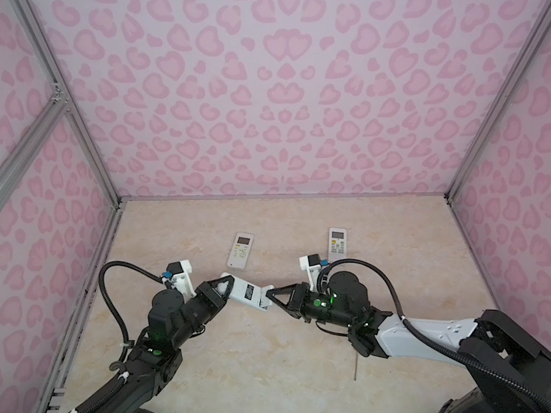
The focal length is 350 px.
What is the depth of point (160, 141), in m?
1.092
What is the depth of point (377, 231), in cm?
114.0
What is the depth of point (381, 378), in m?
0.853
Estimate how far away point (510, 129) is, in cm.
98.7
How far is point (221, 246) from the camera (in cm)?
109.4
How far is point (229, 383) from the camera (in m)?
0.840
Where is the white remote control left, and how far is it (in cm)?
(241, 249), 106.8 cm
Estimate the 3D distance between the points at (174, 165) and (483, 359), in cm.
98.2
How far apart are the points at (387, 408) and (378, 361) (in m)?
0.105
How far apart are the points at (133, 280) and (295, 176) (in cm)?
61.3
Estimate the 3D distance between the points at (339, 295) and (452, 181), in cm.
81.2
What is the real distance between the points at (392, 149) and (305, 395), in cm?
77.5
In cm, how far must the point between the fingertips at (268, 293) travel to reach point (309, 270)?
11.0
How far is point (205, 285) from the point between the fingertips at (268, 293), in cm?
15.5
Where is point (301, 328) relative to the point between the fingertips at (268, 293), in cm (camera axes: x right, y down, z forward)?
8.8, 11.2, 11.6
